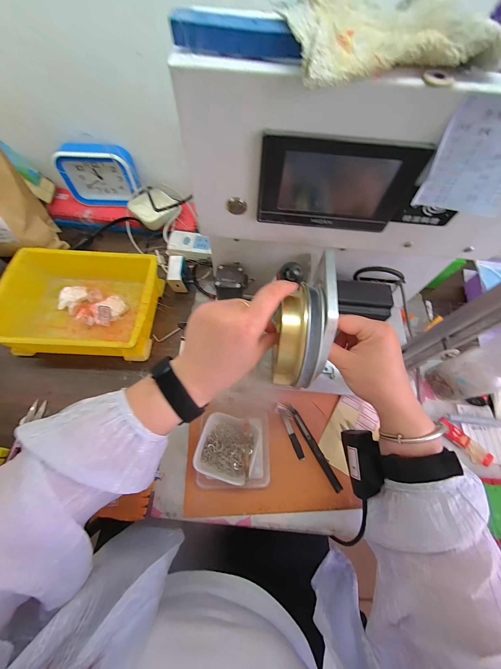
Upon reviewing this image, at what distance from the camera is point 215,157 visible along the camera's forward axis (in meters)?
0.227

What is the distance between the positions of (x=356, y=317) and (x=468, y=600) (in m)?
0.250

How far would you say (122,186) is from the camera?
533 mm

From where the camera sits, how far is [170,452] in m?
0.377

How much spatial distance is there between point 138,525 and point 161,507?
0.233ft

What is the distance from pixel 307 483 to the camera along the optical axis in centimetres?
36.6

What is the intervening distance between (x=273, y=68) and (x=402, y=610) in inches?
17.54

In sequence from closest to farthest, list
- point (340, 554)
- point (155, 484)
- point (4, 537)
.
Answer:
point (4, 537) < point (155, 484) < point (340, 554)

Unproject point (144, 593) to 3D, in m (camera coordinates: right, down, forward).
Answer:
(-0.096, 0.234, 0.226)

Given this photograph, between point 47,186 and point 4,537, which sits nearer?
point 4,537

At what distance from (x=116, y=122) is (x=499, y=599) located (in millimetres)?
1209

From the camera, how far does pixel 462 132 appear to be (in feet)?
0.611

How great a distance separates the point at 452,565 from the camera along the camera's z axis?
0.213 m

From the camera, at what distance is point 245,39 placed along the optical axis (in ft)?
0.541

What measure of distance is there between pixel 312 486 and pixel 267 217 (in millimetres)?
366

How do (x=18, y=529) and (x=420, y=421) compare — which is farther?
(x=420, y=421)

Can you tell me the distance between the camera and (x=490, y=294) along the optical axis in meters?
0.252

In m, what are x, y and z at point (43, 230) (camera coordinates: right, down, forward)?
(-0.407, -0.205, 0.492)

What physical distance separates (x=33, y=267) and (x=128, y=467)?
0.435 metres

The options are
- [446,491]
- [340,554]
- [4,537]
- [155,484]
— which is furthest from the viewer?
[340,554]

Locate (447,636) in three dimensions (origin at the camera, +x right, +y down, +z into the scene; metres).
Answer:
(0.160, 0.245, 0.203)

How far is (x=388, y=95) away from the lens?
17.4cm

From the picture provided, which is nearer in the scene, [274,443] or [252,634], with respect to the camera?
[252,634]
